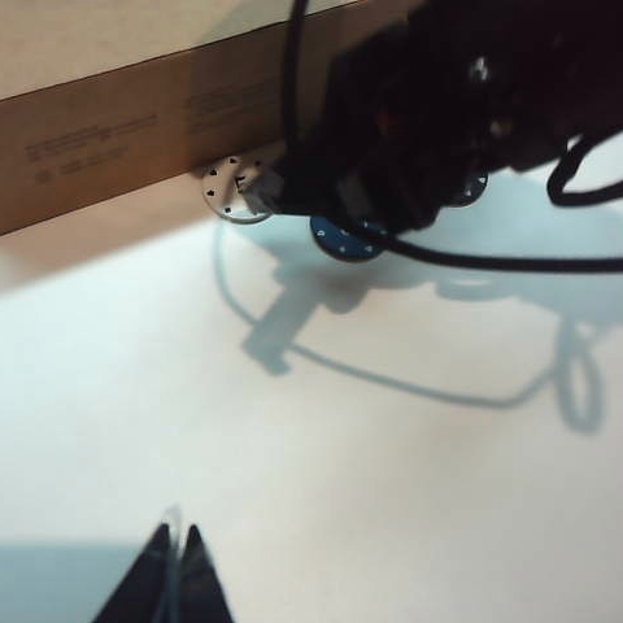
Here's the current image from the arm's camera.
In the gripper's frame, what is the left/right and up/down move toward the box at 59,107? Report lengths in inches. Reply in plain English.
The horizontal and vertical correction to target the box at 59,107 is 2.2 in left and 1.6 in up.

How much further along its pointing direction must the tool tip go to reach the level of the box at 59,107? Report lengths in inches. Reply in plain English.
The forward offset of the box at 59,107 from the gripper's fingertips along the gripper's pointing direction is 6.4 in.

